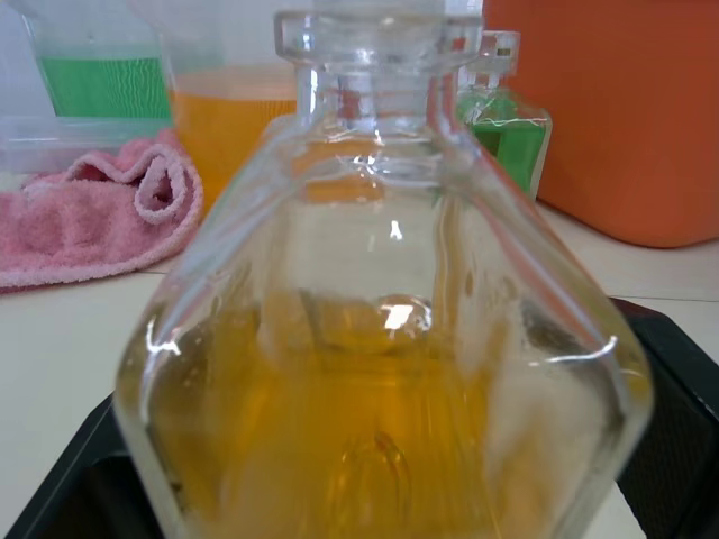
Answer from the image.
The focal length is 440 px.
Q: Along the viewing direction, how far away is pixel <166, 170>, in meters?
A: 0.281 meters
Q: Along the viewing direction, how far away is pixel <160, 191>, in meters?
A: 0.283 meters
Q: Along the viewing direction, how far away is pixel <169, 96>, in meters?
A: 0.276 meters
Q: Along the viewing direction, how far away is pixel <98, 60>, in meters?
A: 0.359 meters
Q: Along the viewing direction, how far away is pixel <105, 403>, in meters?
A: 0.061 meters
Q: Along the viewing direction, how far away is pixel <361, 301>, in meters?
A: 0.107 meters
